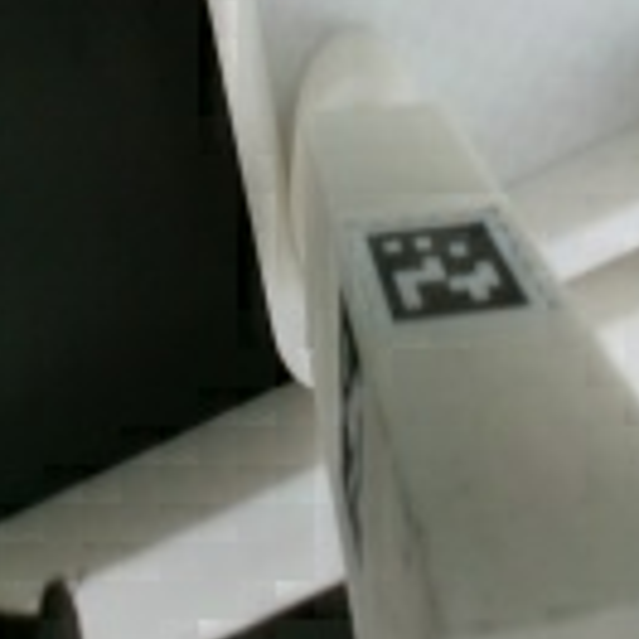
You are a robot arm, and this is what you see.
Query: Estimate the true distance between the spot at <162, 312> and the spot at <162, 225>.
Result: 15 mm
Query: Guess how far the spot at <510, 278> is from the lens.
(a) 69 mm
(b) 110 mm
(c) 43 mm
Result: b
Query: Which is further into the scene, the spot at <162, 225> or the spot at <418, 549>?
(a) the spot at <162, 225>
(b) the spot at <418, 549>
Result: a
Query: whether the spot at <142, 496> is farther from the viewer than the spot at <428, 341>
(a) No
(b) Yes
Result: b
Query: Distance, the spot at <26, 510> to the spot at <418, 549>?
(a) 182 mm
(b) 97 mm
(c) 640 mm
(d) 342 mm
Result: a
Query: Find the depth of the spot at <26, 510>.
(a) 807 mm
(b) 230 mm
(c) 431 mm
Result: b
